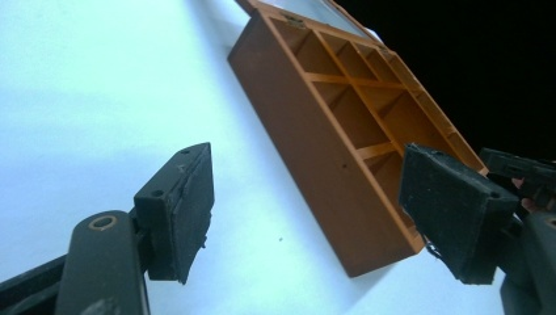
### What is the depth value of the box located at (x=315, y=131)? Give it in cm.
Estimated at 18.7 centimetres.

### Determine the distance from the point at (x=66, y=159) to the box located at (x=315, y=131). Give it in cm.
Somewhere around 13.6 centimetres.

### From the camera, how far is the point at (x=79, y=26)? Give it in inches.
Roughly 6.9 inches from the viewpoint.

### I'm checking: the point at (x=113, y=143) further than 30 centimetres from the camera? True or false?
False.

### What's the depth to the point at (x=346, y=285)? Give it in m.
It's roughly 0.181 metres from the lens.

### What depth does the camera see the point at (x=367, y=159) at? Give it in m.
Its depth is about 0.183 metres.

